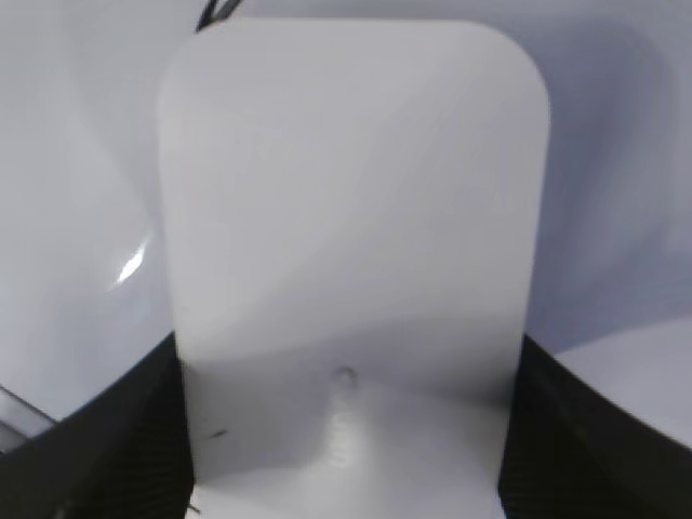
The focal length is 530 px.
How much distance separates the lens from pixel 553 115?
116 millimetres

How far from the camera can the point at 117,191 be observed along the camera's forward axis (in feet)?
0.442

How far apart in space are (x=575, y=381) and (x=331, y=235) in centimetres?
4.7

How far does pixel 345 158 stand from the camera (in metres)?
0.085

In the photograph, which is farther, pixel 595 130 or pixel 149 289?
pixel 149 289

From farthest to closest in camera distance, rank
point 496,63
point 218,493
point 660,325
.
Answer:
1. point 660,325
2. point 218,493
3. point 496,63

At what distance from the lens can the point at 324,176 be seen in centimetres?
8.6

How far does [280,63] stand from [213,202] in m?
0.025

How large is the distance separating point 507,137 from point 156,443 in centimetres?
7.4

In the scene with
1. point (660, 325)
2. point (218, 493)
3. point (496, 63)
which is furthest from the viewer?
point (660, 325)

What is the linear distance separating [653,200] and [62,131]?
14.0 centimetres

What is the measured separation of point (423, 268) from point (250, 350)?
34mm

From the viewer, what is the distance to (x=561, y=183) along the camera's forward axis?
0.122 m

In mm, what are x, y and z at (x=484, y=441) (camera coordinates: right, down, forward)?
(25, 38, 100)

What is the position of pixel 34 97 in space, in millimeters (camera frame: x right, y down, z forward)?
(-74, -34, 126)

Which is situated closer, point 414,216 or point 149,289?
point 414,216

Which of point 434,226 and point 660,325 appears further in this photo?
point 660,325

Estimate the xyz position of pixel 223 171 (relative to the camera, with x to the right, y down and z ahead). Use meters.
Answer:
(-0.020, -0.011, 0.086)

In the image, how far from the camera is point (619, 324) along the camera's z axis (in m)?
0.136

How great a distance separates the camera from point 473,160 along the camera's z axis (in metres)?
0.084

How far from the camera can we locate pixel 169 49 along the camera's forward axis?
11.9 cm

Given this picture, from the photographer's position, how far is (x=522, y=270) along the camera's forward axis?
0.089m
